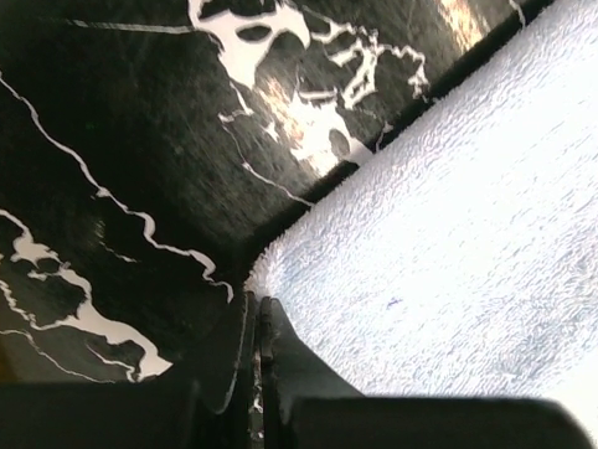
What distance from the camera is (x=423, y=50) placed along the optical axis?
0.518ft

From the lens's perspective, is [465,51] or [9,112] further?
[465,51]

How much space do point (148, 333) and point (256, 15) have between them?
0.351 feet

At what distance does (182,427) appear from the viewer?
3.7cm

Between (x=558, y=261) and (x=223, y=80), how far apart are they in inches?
5.73

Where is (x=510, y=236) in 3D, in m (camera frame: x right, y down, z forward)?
(0.078, 0.005, 0.184)

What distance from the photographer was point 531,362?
0.691 feet

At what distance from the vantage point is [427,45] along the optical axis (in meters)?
0.158

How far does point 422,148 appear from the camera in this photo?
166 mm

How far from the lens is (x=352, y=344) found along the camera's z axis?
18.2cm

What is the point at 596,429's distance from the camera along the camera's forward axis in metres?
0.243

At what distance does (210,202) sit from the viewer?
0.153 meters

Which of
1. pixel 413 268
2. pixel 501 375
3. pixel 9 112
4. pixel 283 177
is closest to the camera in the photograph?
pixel 9 112

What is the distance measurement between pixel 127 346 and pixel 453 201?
12.4cm

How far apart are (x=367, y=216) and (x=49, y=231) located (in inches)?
4.05

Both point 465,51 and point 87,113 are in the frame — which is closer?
point 87,113

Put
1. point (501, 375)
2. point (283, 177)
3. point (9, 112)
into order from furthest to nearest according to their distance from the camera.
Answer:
point (501, 375) > point (283, 177) > point (9, 112)

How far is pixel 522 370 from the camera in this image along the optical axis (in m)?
0.211

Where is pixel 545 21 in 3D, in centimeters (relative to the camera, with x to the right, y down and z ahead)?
(8.0, -6.6, 16.5)

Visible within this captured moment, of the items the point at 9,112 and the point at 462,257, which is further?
the point at 462,257

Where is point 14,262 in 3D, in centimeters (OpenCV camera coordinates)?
(-8.7, 1.2, 14.2)

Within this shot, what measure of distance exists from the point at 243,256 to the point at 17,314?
75 mm

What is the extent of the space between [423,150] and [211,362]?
0.110 metres
